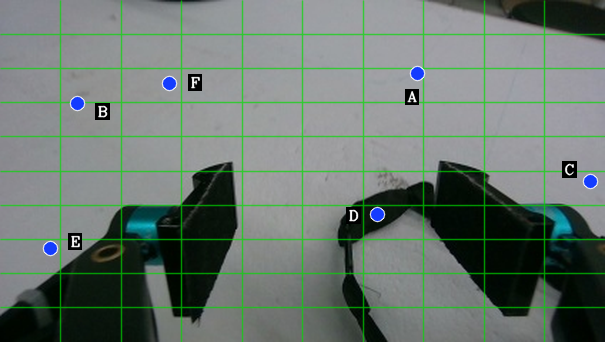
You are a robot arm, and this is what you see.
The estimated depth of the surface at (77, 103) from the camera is 21.7 centimeters.
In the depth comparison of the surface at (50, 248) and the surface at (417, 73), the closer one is the surface at (50, 248).
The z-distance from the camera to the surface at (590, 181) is 17.9 centimeters.
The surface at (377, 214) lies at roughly 15.1 centimeters from the camera.
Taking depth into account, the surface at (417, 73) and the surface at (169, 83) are 20.0 centimeters apart.
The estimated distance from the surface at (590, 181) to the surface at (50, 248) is 28.7 centimeters.
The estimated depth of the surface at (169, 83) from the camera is 23.7 centimeters.
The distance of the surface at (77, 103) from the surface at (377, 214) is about 21.7 centimeters.
